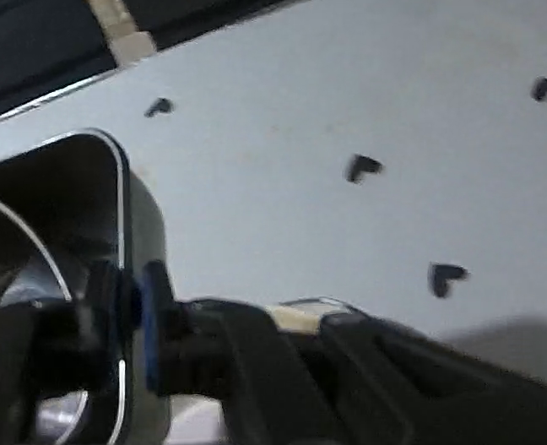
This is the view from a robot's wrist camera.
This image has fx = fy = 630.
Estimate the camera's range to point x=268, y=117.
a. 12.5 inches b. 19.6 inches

b.

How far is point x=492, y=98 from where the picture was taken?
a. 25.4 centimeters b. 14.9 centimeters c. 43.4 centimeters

c.

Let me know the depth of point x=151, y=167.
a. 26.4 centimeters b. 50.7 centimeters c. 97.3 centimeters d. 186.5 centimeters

b.

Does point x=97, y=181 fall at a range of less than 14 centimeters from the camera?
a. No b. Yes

a.

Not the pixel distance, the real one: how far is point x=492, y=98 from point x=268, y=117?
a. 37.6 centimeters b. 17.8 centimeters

b.

